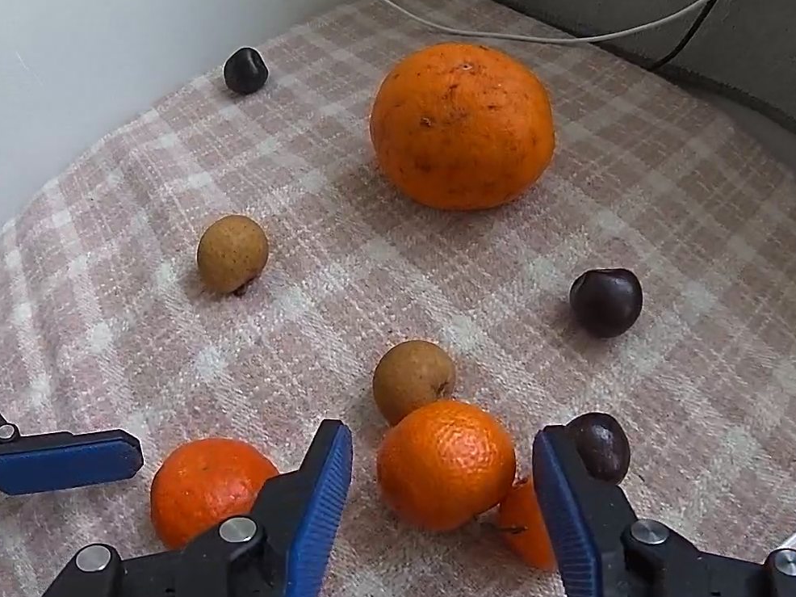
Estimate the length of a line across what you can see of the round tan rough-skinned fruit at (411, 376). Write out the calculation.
True size ≈ 2.6 cm
Endpoints: (372, 396), (450, 357)
Apparent size = √((450 - 372)² + (396 - 357)²) = 87 px
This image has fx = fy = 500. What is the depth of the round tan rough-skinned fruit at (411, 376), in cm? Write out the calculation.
Distance = focal length · true size / apparent size = 500 · 2.6 / 87 = 14.9 cm
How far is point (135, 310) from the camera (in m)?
0.181
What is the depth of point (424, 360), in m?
0.146
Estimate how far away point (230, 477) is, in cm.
11.8
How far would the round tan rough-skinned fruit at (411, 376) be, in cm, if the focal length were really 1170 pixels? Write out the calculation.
Distance = focal length · true size / apparent size = 1170 · 2.6 / 87 = 35.0 cm
